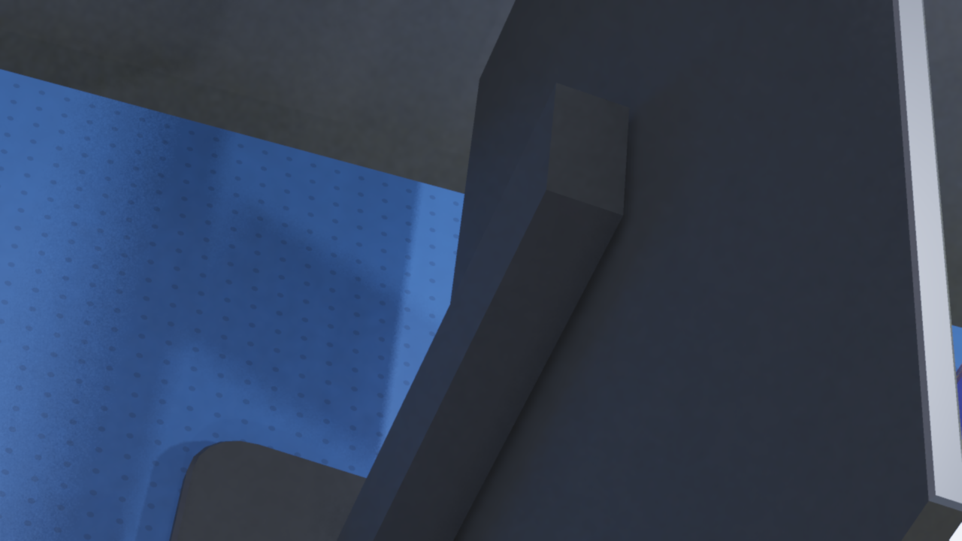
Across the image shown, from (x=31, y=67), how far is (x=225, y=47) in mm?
94

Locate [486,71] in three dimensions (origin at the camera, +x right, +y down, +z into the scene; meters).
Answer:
(0.002, -0.088, 1.191)

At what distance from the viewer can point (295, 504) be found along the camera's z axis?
1.063m

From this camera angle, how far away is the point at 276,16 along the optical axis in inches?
49.74

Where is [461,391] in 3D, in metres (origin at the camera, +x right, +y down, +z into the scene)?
(-0.006, 0.039, 0.868)

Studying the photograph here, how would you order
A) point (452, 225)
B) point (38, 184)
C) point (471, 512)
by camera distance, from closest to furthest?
point (471, 512), point (38, 184), point (452, 225)

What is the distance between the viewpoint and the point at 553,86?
1.014 m

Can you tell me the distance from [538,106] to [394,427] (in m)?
0.154

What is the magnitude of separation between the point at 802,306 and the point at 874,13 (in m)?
0.074

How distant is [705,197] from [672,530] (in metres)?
0.112

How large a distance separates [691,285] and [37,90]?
0.559 metres

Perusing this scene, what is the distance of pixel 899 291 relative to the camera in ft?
1.796

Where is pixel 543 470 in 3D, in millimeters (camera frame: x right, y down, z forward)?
(19, 61, 819)

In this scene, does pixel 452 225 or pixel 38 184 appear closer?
pixel 38 184

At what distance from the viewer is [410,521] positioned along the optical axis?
2.981 ft

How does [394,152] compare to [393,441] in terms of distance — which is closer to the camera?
[393,441]

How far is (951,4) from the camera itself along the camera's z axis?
1.263 metres

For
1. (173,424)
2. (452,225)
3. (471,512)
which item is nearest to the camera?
(471,512)

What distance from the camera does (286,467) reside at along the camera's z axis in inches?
42.36

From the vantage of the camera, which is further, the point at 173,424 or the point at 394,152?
the point at 394,152

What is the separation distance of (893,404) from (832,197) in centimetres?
9.6

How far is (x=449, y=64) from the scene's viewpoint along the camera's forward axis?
1284 millimetres

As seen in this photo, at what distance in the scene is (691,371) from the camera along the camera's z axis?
2.251 feet
